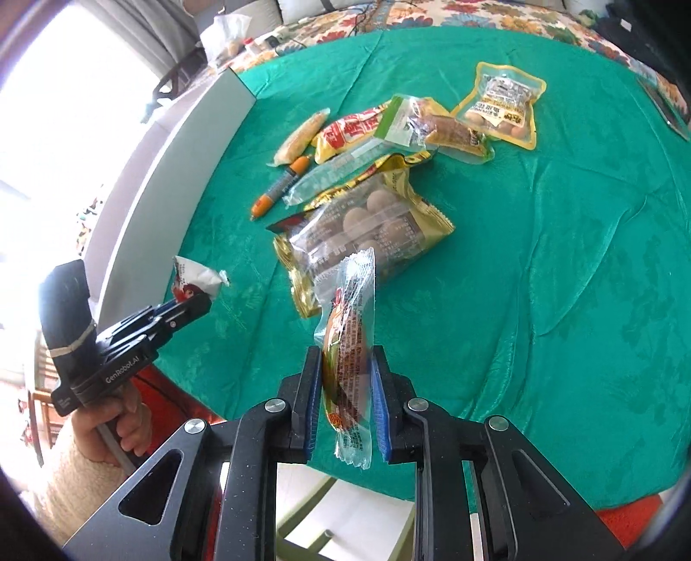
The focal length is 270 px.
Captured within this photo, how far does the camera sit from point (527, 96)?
193mm

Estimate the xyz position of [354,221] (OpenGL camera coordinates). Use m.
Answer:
(0.009, 0.047, -0.189)

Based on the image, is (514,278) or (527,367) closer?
(527,367)

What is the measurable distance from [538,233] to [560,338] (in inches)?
3.57

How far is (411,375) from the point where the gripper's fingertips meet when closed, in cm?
9.0

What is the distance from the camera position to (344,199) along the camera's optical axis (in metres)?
0.194

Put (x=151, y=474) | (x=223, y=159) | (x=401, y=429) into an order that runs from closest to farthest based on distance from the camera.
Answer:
(x=151, y=474)
(x=401, y=429)
(x=223, y=159)

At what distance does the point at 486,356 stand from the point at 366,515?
0.863 metres

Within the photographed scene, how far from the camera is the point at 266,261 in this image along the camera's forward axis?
28.0cm

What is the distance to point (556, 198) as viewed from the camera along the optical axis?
0.179 metres

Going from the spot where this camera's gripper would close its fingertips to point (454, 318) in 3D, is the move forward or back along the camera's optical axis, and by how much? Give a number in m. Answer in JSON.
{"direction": "forward", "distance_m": 0.065}

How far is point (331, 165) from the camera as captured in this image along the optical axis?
263 millimetres

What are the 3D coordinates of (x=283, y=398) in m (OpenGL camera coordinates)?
(-0.020, -0.039, -0.086)

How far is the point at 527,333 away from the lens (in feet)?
0.548

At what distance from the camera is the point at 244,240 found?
305 mm

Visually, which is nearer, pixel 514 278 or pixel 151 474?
pixel 151 474

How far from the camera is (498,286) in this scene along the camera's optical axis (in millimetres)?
186

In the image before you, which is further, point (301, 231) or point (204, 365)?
point (204, 365)

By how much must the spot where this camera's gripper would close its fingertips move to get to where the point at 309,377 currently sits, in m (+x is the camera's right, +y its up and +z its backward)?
(-0.013, 0.003, 0.035)

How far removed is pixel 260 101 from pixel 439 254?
1.523 ft

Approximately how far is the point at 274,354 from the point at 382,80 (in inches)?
15.48

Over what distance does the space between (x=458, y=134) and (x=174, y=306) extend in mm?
305

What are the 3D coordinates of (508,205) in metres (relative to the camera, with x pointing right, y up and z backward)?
(0.148, 0.072, -0.198)

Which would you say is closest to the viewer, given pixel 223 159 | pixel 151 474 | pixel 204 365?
pixel 151 474

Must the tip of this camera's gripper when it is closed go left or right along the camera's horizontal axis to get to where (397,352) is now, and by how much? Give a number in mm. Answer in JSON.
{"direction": "right", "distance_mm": 43}

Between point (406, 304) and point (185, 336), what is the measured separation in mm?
276

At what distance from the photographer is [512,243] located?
0.620 ft
